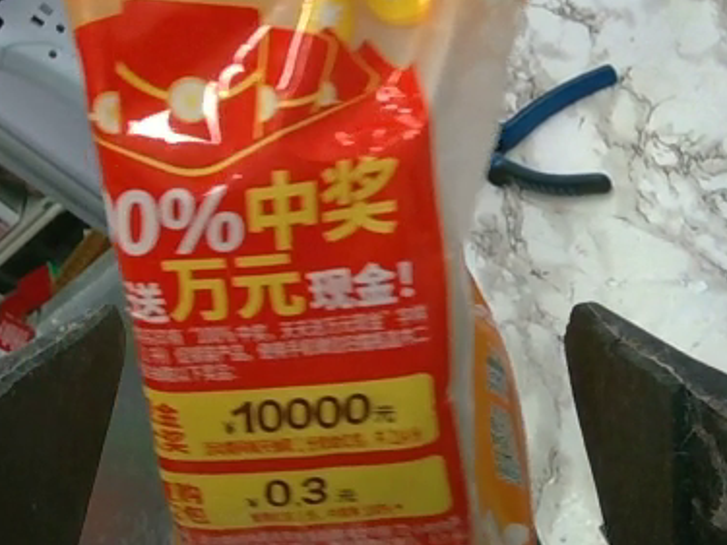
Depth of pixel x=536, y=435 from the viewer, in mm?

About 465mm

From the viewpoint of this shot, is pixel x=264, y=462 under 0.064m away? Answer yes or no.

No

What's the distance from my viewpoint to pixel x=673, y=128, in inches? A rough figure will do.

About 20in

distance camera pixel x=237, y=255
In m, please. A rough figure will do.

About 0.08m

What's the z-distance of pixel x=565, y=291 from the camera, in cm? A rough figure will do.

About 51cm

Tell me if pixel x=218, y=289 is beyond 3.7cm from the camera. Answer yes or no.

Yes

